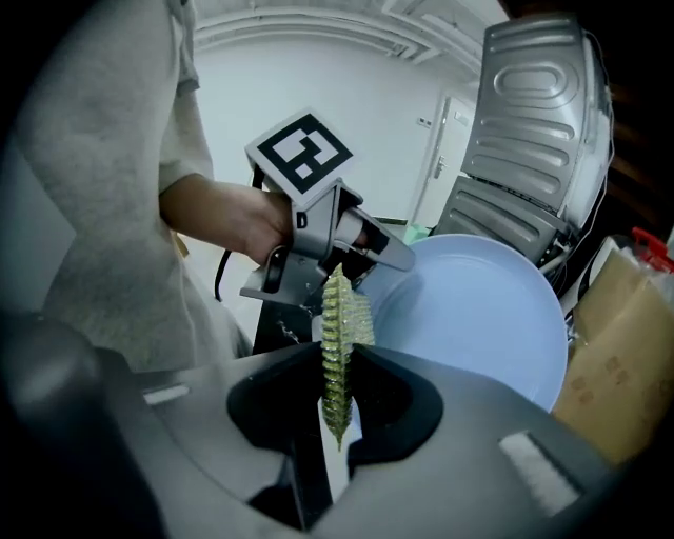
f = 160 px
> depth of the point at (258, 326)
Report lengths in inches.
9.1 inches
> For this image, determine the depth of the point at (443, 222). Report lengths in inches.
28.1 inches
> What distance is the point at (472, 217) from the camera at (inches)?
21.7 inches
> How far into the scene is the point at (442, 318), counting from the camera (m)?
0.155 meters
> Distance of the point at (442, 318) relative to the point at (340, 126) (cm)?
211.5 centimeters
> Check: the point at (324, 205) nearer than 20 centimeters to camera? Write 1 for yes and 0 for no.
1
